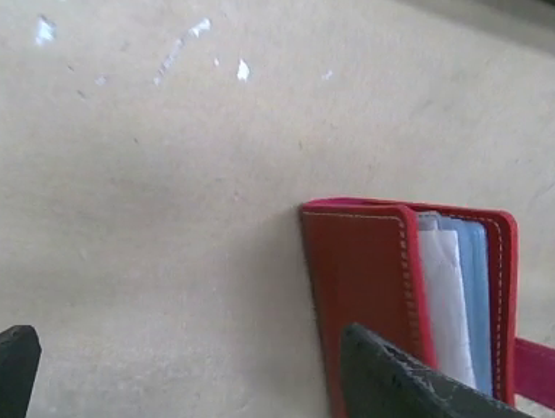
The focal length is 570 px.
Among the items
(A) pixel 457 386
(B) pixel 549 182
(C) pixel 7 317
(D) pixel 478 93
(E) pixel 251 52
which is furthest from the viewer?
(B) pixel 549 182

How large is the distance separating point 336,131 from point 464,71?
74mm

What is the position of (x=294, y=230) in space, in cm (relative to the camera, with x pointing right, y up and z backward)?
(0.7, -0.9, -22.8)

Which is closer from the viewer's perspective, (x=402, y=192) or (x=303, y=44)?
(x=303, y=44)

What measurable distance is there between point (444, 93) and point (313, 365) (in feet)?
0.434

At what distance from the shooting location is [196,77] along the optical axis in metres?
0.202

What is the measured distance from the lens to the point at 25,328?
0.132 m

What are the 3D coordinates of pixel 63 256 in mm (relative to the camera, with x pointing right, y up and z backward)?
(-72, -16, -183)

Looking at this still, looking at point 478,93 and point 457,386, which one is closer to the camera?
point 457,386

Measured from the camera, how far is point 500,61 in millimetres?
277

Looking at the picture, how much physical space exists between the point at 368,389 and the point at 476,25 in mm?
203

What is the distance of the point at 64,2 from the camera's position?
7.01 inches

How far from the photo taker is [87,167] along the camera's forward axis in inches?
7.29

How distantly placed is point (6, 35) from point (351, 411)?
0.488ft

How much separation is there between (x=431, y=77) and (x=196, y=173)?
118 mm

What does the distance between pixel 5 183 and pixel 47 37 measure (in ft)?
0.160

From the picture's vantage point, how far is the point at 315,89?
0.747 feet

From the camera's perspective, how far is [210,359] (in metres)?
0.213

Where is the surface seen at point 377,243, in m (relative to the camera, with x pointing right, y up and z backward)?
(0.032, -0.011, -0.184)

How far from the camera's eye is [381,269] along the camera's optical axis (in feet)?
0.608

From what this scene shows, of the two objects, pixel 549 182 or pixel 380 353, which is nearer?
pixel 380 353

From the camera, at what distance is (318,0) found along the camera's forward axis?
22.5 centimetres

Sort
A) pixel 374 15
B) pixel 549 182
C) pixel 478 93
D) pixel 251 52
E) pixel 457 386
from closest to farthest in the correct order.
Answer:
pixel 457 386 < pixel 251 52 < pixel 374 15 < pixel 478 93 < pixel 549 182
